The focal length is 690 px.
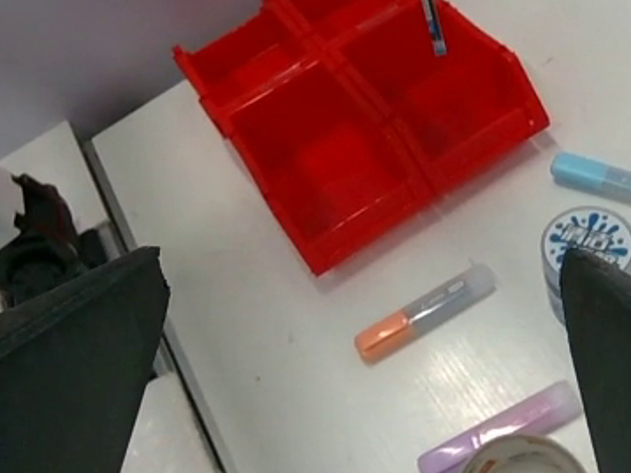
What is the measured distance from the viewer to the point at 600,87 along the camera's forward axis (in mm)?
605

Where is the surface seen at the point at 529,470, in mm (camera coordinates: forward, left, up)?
(453, -141, -153)

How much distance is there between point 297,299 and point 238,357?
0.07m

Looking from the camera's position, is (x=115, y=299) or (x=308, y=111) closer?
(x=115, y=299)

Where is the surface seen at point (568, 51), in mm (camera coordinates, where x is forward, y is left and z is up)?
(643, -248, 181)

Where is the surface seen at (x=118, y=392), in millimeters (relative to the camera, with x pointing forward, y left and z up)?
(131, 35, -28)

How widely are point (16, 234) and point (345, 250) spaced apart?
24.9 centimetres

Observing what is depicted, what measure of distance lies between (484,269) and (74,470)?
46.0 cm

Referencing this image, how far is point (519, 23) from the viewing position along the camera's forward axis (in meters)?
0.69

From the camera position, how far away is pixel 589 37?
2.111 ft

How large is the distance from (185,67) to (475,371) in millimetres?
429

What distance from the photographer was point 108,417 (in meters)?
0.13

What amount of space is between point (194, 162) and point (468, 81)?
11.75 inches

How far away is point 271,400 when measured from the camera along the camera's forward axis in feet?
1.82

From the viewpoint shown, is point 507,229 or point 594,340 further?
point 507,229

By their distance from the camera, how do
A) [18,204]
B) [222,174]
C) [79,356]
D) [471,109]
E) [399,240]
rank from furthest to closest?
[222,174] > [471,109] > [399,240] > [18,204] > [79,356]

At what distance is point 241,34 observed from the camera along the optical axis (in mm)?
779

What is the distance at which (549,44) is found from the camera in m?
0.66

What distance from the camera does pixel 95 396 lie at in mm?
121

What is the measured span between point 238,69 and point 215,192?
0.17 metres

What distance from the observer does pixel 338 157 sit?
66.8 cm

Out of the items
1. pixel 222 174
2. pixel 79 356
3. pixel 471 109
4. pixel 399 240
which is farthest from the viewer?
pixel 222 174

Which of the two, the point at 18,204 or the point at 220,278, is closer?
the point at 18,204
